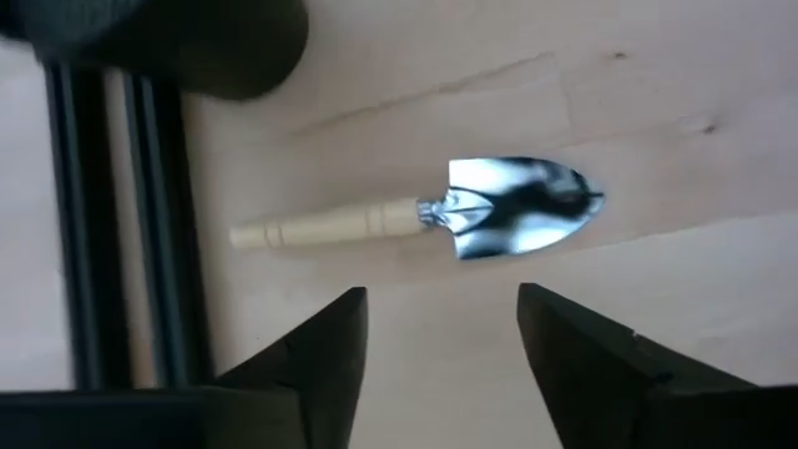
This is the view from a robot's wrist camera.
If you cropped inward from the right edge of this photo, which would be cut off first, the black frame rail at pixel column 99, row 225 or the wooden-handled silver trowel at pixel column 499, row 213?
the wooden-handled silver trowel
If I nudge the black frame rail at pixel column 99, row 225 horizontally to increase its separation from the gripper, does it move right or left?
left
